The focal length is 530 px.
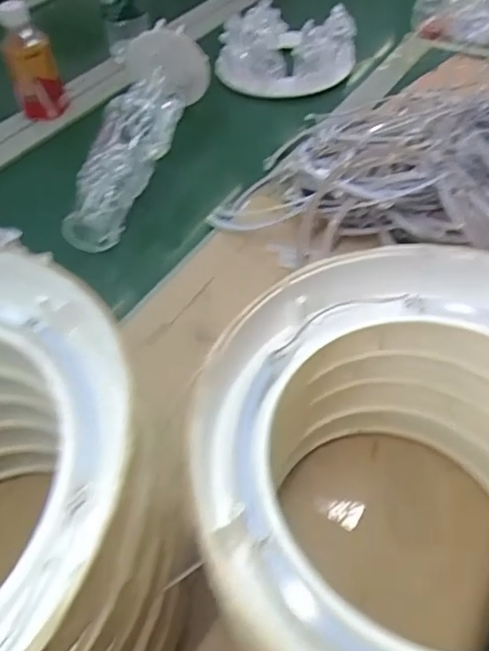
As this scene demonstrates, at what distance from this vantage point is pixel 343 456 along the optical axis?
1.228ft

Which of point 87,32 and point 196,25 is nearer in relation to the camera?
point 196,25

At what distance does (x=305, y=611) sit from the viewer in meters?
0.20

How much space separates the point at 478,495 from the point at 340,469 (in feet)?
0.30

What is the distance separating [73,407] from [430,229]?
38.4 centimetres

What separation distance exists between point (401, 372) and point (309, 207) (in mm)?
223

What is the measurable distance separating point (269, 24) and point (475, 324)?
0.57 meters

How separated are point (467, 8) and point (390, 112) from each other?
0.965 ft

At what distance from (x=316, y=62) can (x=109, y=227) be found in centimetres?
39.8

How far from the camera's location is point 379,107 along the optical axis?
2.126ft

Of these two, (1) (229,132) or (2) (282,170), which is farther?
(1) (229,132)

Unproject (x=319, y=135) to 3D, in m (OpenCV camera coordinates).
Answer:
(0.090, -0.227, 0.627)

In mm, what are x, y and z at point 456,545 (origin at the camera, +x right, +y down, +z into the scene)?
(136, 141, 343)

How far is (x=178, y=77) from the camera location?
0.69 m

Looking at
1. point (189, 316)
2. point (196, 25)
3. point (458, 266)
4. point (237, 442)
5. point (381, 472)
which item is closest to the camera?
point (237, 442)

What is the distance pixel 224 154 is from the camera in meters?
0.74

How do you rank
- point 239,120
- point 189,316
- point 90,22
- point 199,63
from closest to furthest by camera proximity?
point 189,316 < point 199,63 < point 239,120 < point 90,22

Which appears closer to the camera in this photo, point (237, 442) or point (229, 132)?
point (237, 442)

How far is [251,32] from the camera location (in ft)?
2.28

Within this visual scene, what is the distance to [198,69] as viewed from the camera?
671mm

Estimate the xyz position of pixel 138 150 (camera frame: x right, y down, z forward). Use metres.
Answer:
(-0.113, -0.186, 0.551)

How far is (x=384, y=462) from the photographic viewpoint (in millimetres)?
373

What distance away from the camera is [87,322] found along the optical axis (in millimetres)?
236
